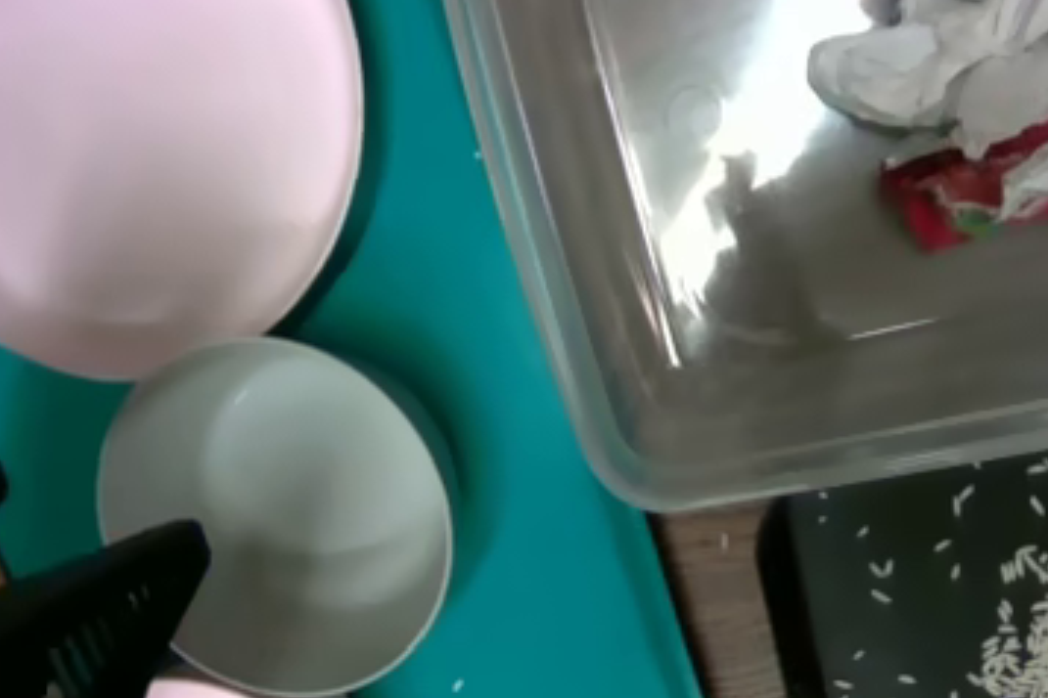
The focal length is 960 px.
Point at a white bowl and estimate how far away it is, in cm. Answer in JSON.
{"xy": [262, 444], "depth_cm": 33.6}
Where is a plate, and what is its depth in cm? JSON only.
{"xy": [98, 68], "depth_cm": 31.7}
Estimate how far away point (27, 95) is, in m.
0.322
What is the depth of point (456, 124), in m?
0.305
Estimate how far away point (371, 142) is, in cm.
31.1
